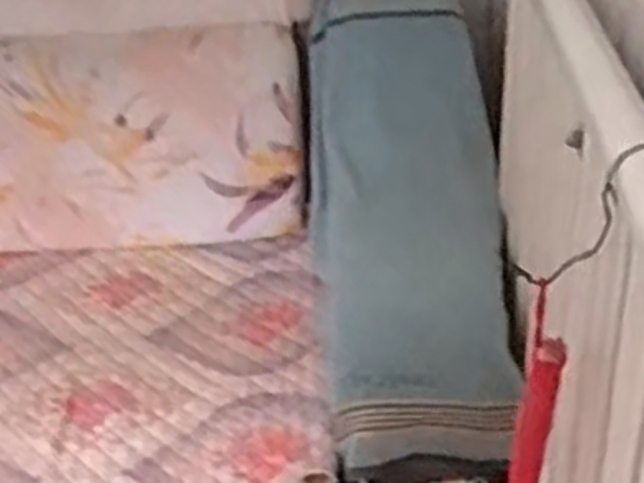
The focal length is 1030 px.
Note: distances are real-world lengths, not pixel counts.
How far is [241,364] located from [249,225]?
236mm

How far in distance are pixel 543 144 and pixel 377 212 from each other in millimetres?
211

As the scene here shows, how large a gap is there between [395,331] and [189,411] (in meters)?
0.31

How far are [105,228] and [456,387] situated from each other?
633 millimetres

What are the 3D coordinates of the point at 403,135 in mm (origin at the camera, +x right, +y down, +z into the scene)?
(102, -132, 1288)

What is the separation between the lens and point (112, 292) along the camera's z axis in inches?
59.05

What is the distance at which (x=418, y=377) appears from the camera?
117.4 cm

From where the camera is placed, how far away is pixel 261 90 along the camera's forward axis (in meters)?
1.48

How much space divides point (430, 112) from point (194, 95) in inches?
15.50

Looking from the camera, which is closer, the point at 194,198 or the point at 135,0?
the point at 194,198

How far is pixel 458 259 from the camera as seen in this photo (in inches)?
47.67

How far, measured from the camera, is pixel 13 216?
1516 mm

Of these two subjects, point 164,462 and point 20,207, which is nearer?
point 164,462

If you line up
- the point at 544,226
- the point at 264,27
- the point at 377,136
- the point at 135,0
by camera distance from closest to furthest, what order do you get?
the point at 544,226 < the point at 377,136 < the point at 264,27 < the point at 135,0

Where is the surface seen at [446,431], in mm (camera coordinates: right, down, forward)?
(143, 219, 1181)

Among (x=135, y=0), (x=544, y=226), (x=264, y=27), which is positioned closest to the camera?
(x=544, y=226)

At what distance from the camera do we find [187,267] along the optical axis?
5.034ft

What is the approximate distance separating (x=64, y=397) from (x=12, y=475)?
145mm

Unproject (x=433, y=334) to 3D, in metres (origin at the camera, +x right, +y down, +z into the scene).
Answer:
(0.129, 0.108, 1.189)

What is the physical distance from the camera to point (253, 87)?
1480mm

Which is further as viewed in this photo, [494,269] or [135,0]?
[135,0]

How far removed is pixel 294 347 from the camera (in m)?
1.40

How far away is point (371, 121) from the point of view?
1.35 m
